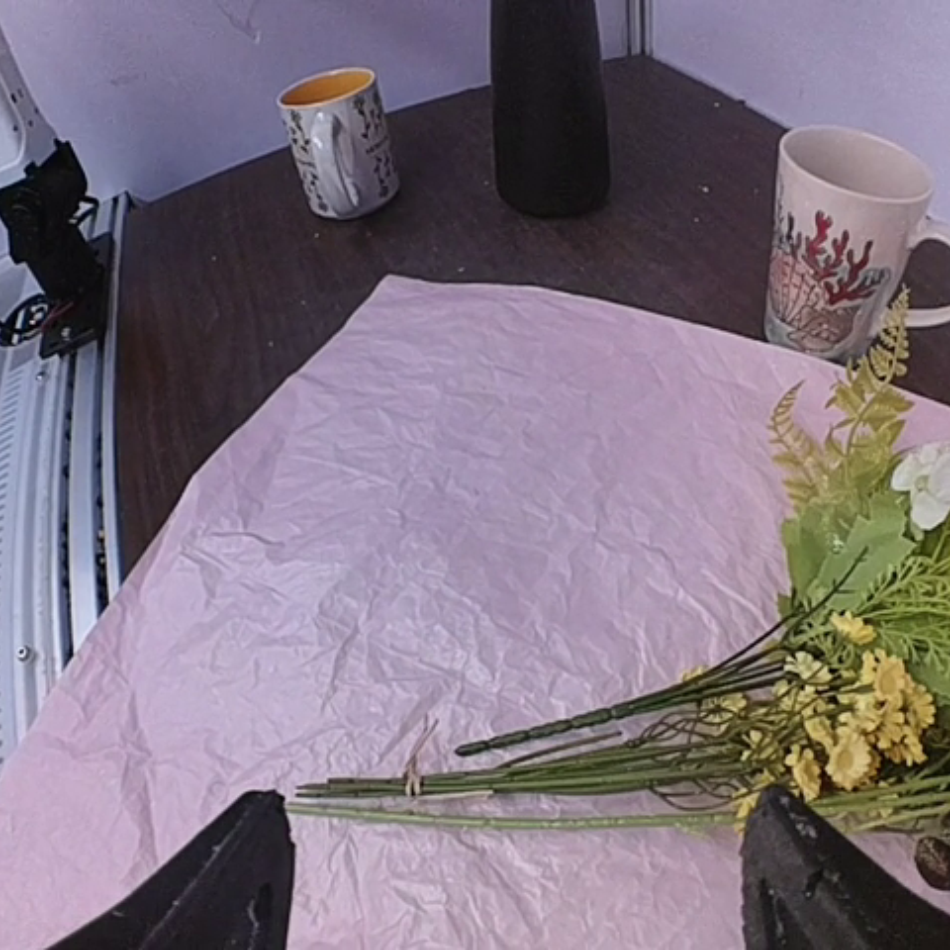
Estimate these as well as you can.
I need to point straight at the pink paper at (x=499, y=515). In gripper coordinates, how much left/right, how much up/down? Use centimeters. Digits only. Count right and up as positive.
(-0.4, -7.7)
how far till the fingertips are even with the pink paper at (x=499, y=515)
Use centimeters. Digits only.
25.3
